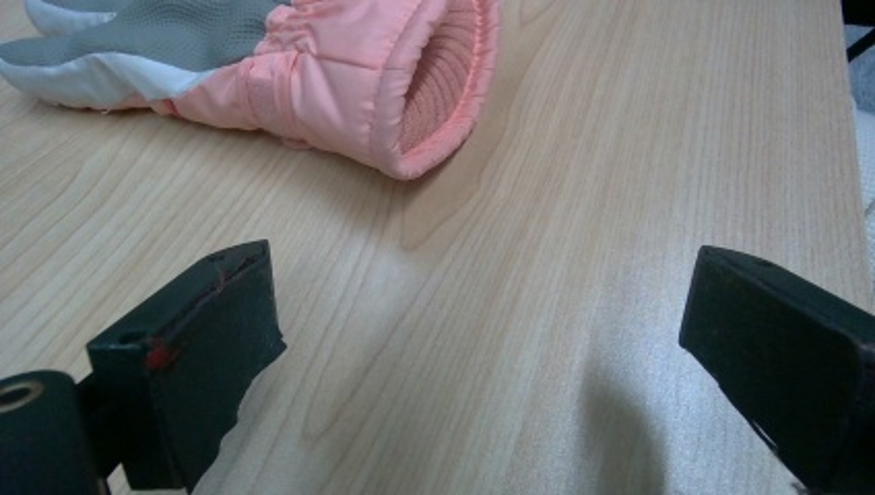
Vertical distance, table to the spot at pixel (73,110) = 0 in
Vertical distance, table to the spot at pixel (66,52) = 1 in
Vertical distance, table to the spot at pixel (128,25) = 1 in
